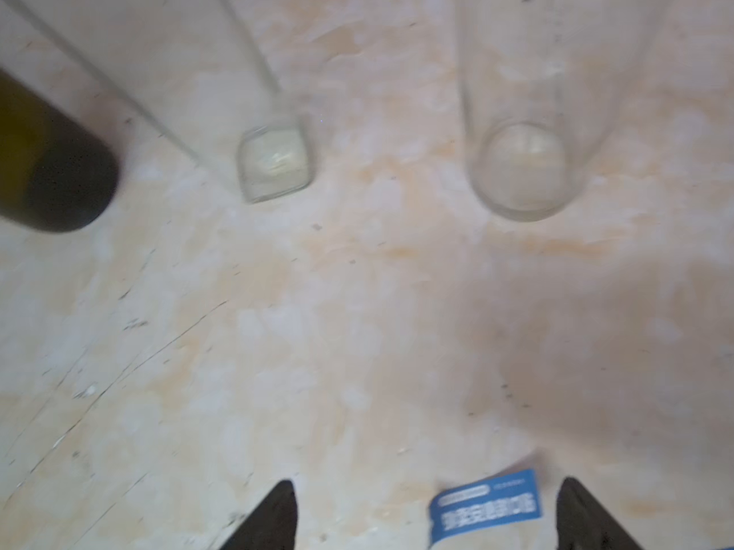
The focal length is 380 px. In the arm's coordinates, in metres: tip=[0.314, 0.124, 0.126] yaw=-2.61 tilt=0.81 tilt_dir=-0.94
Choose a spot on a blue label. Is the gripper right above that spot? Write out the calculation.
Blue label: pixel (485, 506)
Going straight down, the gripper lands at: (446, 468)
Error right in the picture ≈ 0.020 m
Error up in the picture ≈ -0.017 m
Picture right, in the arm's axes = (cos(yaw), sin(yaw)) = (cos(-2.61), sin(-2.61)) = (-0.862, -0.507)
Picture up, in the arm's axes = (-sin(yaw), cos(yaw)) = (0.507, -0.862)
Move = error right × picture right + error up × picture up = 0.020 × (-0.862, -0.507) + (-0.017) × (0.507, -0.862) = (-0.026, 0.005) m
Goal = tip + move = (0.314, 0.124) + (-0.026, 0.005) = (0.288, 0.129) m
Distance to move = √((-0.026)² + 0.005²) = 0.026 m
Lined up (within 0.02 m)? 0.026 ≥ 0.02, so no
